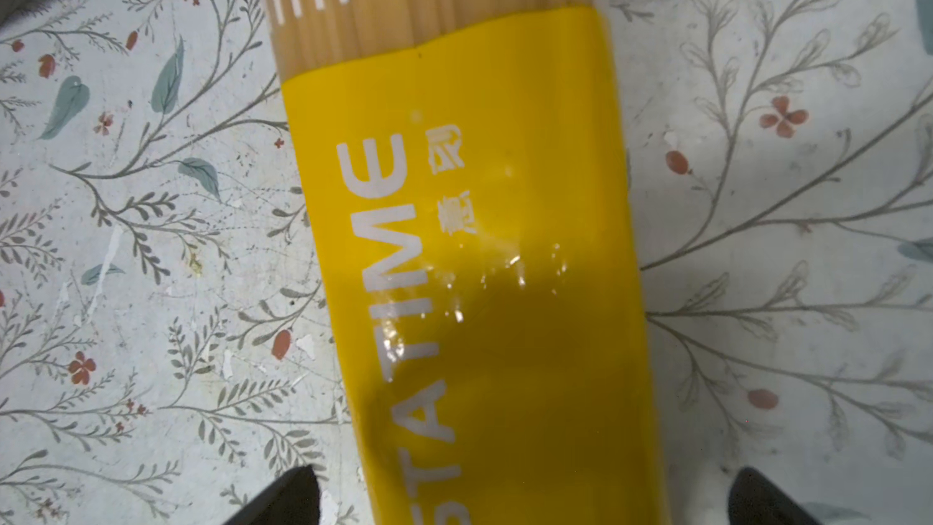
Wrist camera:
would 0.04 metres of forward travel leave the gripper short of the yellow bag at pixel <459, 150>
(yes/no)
no

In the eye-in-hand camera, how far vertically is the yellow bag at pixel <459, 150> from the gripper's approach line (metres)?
0.065 metres up

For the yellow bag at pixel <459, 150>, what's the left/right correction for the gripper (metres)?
0.012 metres to the left

